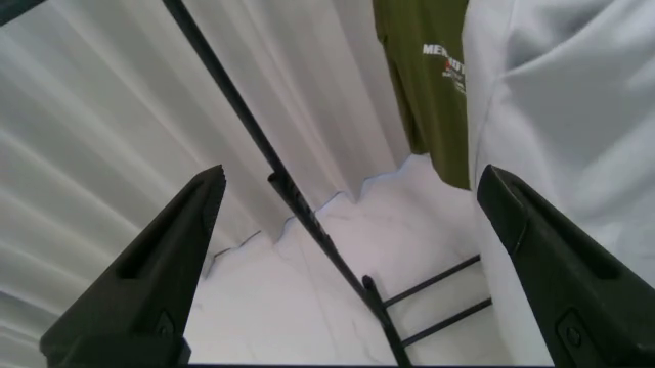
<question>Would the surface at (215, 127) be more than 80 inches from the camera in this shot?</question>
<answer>No</answer>
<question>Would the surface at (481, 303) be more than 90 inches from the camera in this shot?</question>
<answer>No</answer>
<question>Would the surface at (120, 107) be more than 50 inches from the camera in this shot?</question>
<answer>No</answer>
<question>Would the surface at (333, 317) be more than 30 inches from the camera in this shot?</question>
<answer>Yes</answer>
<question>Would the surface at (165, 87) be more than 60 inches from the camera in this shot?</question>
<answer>No</answer>
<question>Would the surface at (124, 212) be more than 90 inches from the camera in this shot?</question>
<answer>No</answer>
